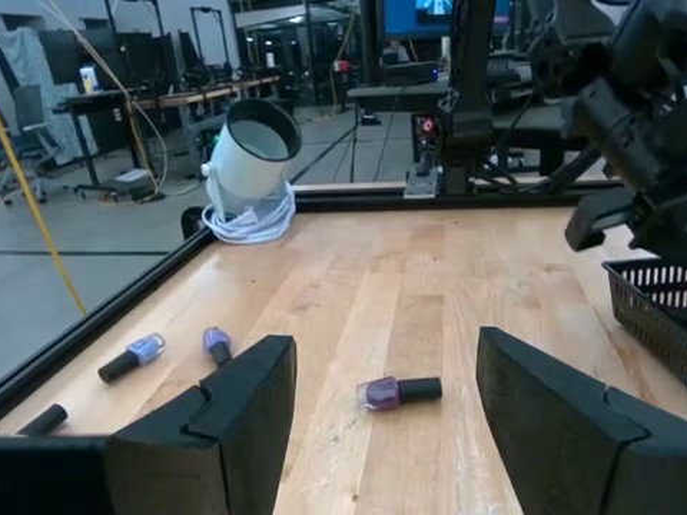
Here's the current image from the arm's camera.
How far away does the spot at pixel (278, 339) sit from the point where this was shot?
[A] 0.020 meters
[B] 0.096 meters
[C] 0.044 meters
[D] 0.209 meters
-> B
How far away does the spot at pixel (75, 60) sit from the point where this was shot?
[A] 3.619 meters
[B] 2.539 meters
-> A
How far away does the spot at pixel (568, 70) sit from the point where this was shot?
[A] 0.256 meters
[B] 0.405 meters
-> B
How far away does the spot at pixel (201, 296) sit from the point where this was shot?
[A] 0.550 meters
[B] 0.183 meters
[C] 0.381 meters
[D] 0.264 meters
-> A
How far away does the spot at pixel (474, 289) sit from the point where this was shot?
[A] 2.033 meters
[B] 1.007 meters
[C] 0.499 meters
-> C
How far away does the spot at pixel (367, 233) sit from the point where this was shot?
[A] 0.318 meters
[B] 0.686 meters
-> B
